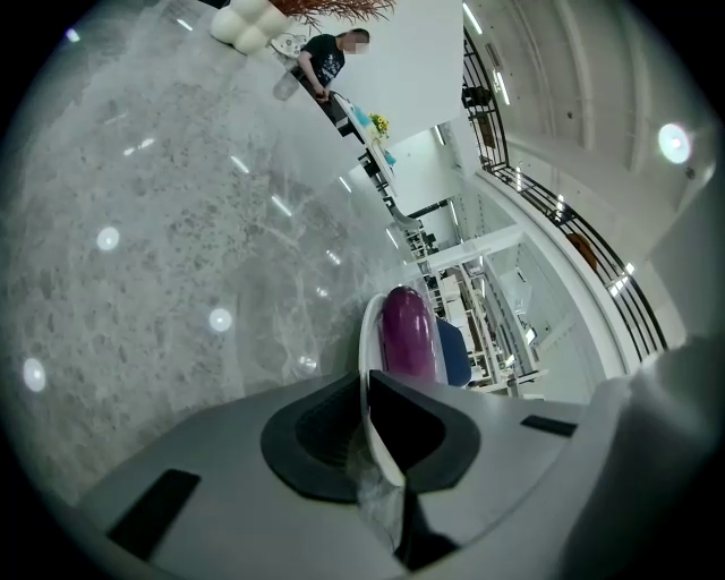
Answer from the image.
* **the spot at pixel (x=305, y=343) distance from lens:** 3.9in
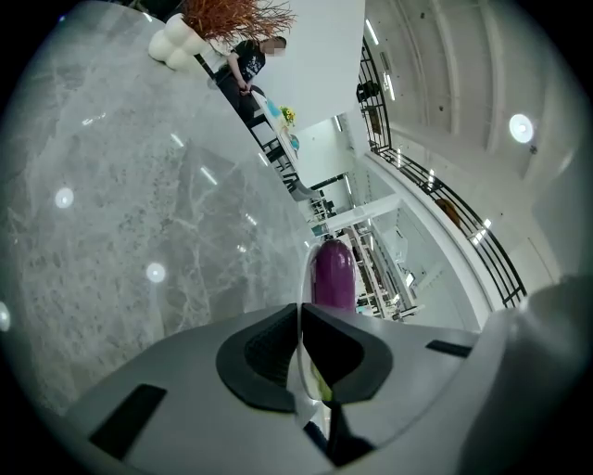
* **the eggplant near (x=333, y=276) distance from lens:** 6.6in
